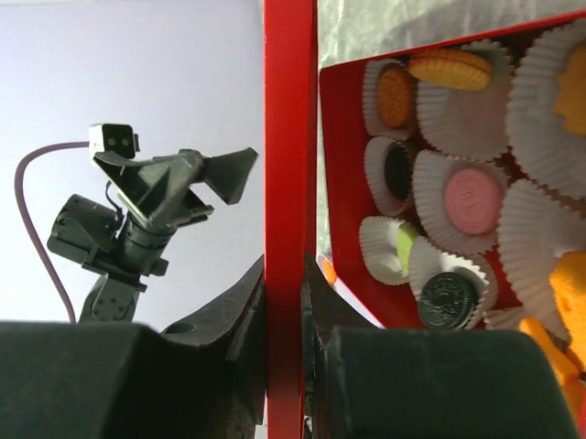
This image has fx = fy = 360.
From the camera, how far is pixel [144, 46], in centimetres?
64.8 cm.
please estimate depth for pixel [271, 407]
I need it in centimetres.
11.3 cm.
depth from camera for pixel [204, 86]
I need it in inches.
27.2 in.
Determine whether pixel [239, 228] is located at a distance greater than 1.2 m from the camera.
No.
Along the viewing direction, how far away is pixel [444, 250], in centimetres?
24.5 cm.
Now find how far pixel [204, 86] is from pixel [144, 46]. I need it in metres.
0.123 m.
